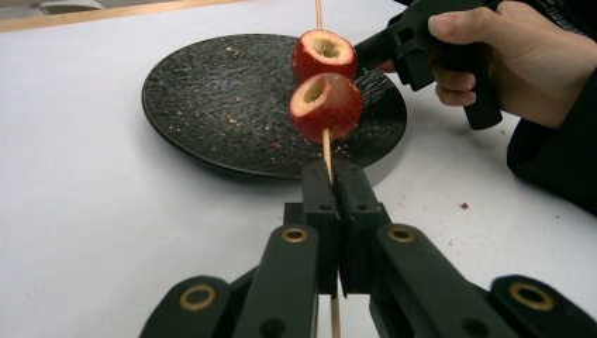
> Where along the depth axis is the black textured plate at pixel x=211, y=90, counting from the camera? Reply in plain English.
Close to 25.3 cm.
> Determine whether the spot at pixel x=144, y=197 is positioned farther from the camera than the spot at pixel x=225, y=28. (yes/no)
No.
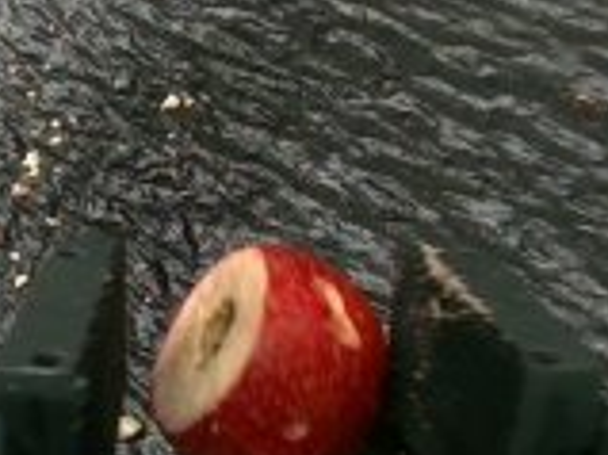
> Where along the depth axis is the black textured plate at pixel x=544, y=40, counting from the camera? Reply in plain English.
Close to 13.6 cm.
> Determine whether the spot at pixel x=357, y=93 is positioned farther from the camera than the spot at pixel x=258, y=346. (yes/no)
Yes.
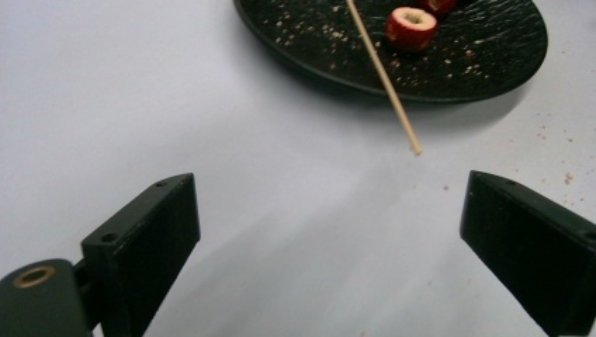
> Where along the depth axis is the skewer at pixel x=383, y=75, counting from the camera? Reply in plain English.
Close to 16.3 cm.
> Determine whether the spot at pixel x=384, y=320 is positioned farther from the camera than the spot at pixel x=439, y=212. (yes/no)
No.
